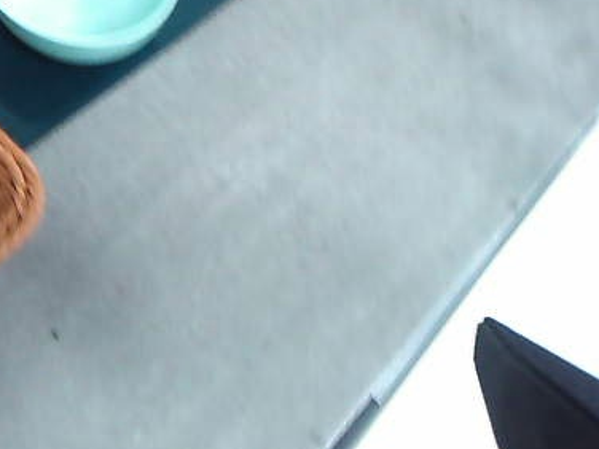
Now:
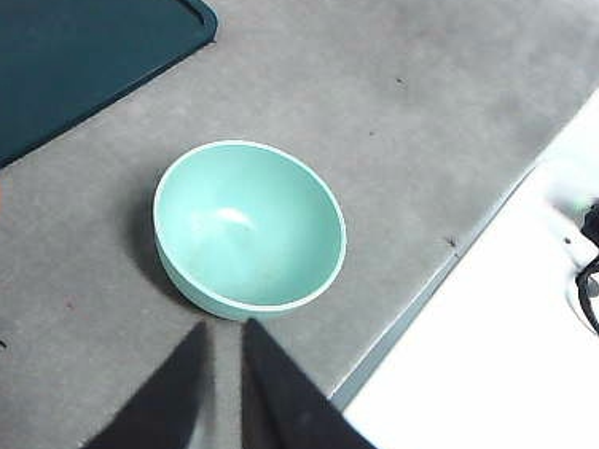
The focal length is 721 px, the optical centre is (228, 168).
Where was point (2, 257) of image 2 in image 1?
[48, 240]
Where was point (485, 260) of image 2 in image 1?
[548, 226]
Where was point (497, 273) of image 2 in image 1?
[561, 240]
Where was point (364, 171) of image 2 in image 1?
[423, 127]
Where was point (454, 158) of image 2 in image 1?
[520, 109]
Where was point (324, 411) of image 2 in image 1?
on the gripper
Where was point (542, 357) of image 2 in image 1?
out of view
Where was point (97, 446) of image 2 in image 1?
on the gripper
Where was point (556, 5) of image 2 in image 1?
out of view
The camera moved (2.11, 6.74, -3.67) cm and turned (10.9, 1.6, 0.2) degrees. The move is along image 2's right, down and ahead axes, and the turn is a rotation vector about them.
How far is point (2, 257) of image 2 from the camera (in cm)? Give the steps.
Match in image 1: (48, 240)
Lens distortion: small
With the camera's turn undone = (48, 240) rotated by (-10.9, -1.6, -0.2) degrees = (20, 385)
Disparity in y = 385 - 257 = 128 px
Pixels from centre = 385 - 168 = 217 px
Depth = (focal length * move down - pixels from centre * move ahead) / disparity = (721 * 6.74 - 217 * (-3.67)) / 128 = (4859.54 - (-796.39)) / 128 = 5655.93 / 128 = 44.2 cm
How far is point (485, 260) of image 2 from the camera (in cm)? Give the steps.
Match in image 1: (548, 226)
Lens distortion: small
With the camera's turn undone = (548, 226) rotated by (-10.9, -1.6, -0.2) degrees = (535, 365)
Disparity in y = 365 - 260 = 105 px
Pixels from centre = 365 - 168 = 197 px
Depth = (focal length * move down - pixels from centre * move ahead) / disparity = (721 * 6.74 - 197 * (-3.67)) / 105 = (4859.54 - (-722.99)) / 105 = 5582.53 / 105 = 53.2 cm
